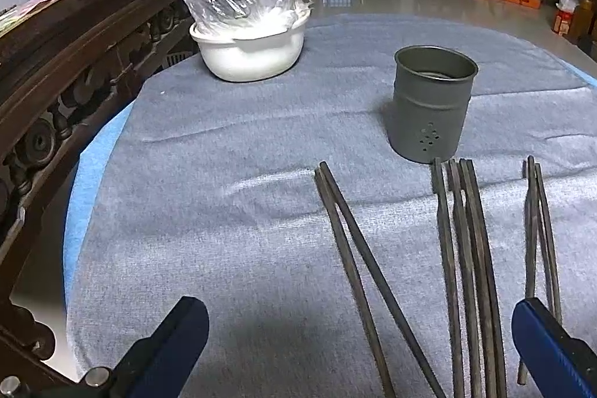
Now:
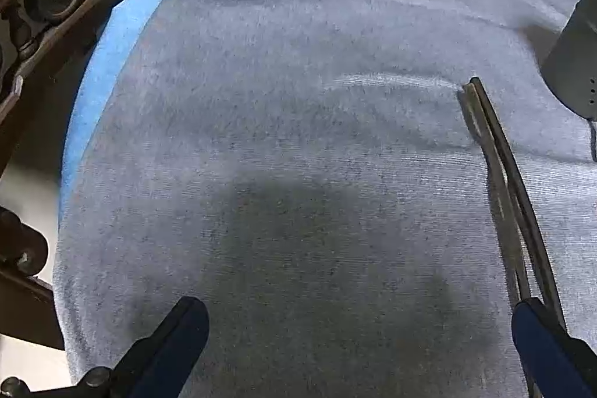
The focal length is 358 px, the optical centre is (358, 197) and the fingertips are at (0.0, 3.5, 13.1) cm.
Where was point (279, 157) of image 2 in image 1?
[197, 242]
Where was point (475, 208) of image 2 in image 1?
[324, 250]
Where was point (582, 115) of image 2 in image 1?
[423, 162]
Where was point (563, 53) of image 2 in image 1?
[400, 120]
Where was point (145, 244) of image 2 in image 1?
[123, 304]
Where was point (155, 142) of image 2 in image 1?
[123, 244]
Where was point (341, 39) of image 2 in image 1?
[236, 158]
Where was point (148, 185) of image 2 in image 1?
[122, 270]
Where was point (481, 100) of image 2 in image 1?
[326, 178]
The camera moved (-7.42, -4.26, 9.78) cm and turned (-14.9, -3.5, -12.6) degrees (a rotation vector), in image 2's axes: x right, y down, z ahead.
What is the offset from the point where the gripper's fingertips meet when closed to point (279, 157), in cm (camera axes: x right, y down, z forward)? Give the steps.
In image 1: (197, 242)
Lens distortion: too large to triangulate
Depth: about 18.9 cm
Right of the camera = (x - centre x) * depth / focal length = (279 - 358) * 18.9 / 358 = -4.2 cm
Down from the camera = (y - centre y) * depth / focal length = (157 - 197) * 18.9 / 358 = -2.1 cm
From the fingertips = (right, down, depth) - fingertips = (-4.2, -2.1, 18.9) - (0.0, 3.5, 13.1) = (-4.2, -5.6, 5.8) cm
Between the fingers? no
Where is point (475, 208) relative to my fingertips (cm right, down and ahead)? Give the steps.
In image 1: (324, 250)
Lens distortion: small
Without the rotation = (324, 250) rotated by (14.9, 3.5, 12.6) degrees = (346, 151)
Disparity in x = 346 - 475 = -129 px
Pixels from centre = 346 - 358 = -12 px
Depth = (focal length * move right - pixels from centre * move ahead) / disparity = (358 * (-7.42) - (-12) * 9.78) / (-129) = (-2656.36 - (-117.36)) / (-129) = -2539 / (-129) = 19.7 cm
Right of the camera: about 6.7 cm
Down from the camera: about 0.7 cm
From the fingertips = (right, down, depth) - fingertips = (6.7, 0.7, 19.7) - (0.0, 3.5, 13.1) = (6.7, -2.8, 6.6) cm
Between the fingers? no
